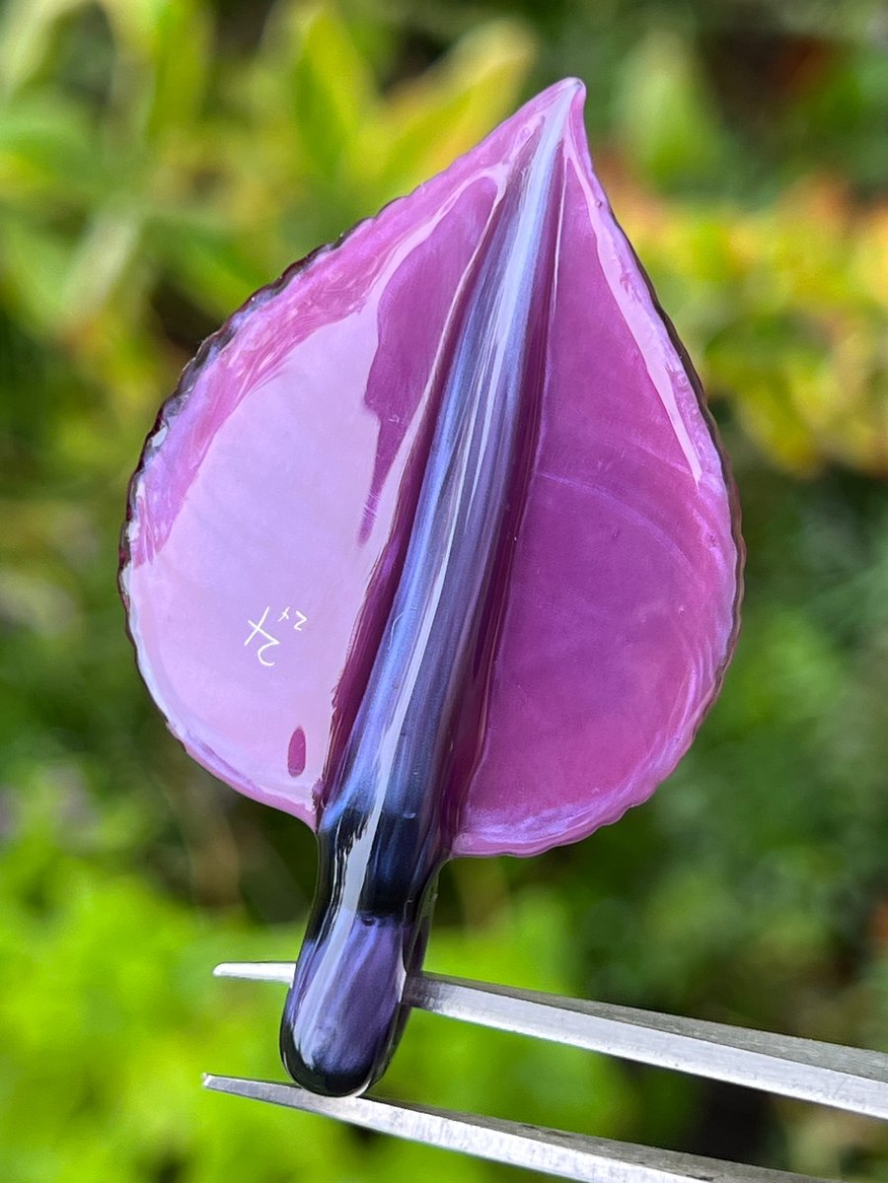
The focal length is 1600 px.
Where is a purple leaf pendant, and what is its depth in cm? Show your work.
Position in the image: (433, 556)
Edges: (327, 1088), (540, 95)
Size in the image = sqrt((540 - 327)**2 + (1088 - 95)**2) = 1016 px
Physical size ~ 6.1 cm
Distance from the camera = focal length * physical size / size in the image = 1600 * 6.1 / 1016 = 9.6 cm
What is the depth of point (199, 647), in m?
0.100
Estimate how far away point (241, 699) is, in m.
0.099
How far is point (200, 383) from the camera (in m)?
0.100
